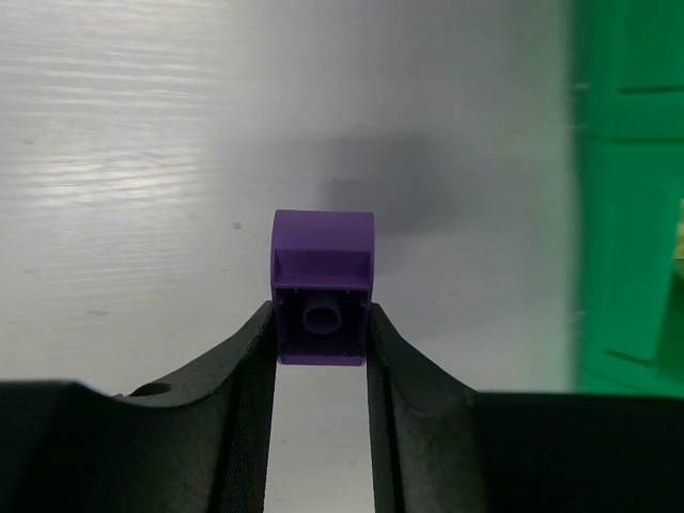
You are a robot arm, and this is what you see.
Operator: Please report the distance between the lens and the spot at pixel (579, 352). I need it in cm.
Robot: 21.2cm
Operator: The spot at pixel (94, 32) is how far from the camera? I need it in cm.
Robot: 13.4cm
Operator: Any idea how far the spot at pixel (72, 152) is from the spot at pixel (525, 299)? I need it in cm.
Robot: 21.4cm
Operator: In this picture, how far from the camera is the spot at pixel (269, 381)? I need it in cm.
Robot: 8.0cm
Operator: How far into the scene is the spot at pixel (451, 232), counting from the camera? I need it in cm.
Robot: 19.1cm
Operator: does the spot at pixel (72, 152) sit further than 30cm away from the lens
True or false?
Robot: False
